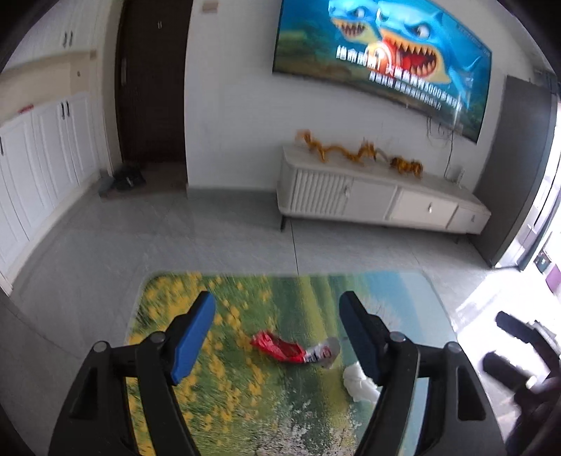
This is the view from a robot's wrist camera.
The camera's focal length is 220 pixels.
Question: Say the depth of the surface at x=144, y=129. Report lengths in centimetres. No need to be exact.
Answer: 152

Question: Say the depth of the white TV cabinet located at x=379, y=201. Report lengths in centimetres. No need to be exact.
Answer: 109

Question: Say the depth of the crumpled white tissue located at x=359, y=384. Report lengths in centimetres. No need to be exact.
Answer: 21

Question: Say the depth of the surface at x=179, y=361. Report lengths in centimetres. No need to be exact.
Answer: 6

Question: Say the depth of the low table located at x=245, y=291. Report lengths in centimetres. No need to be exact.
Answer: 34

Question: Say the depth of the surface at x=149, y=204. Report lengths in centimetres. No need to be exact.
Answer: 127

